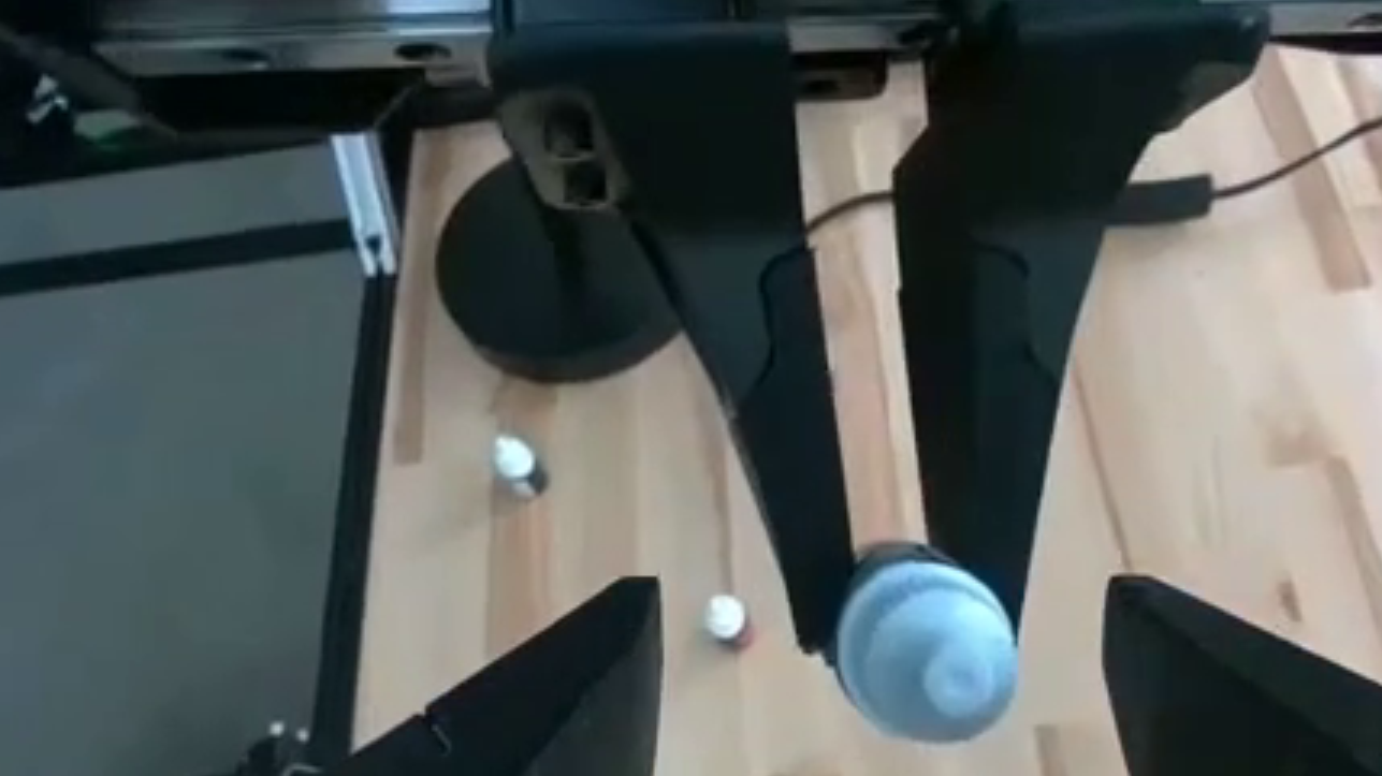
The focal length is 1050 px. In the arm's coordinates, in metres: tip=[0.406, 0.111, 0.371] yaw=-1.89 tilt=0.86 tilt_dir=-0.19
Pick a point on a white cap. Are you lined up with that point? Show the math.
White cap: at (513, 458)
Going straight down, the gripper lands at: (913, 652)
Error right in the picture ~ -0.206 m
Error up in the picture ~ 0.203 m
Picture right, in the arm's axes = (cos(yaw), sin(yaw)) = (cos(-1.89), sin(-1.89)) = (-0.314, -0.949)
Picture up, in the arm's axes = (-sin(yaw), cos(yaw)) = (0.949, -0.314)
Move = error right * picture right + error up * picture up = -0.206 * (-0.314, -0.949) + 0.203 * (0.949, -0.314) = (0.257, 0.132) m
Target = tip + move = (0.406, 0.111) + (0.257, 0.132) = (0.663, 0.243) m
Distance to move = sqrt(0.257**2 + 0.132**2) = 0.289 m
Lined up (within 0.02 m)? 0.289 >= 0.02, so no
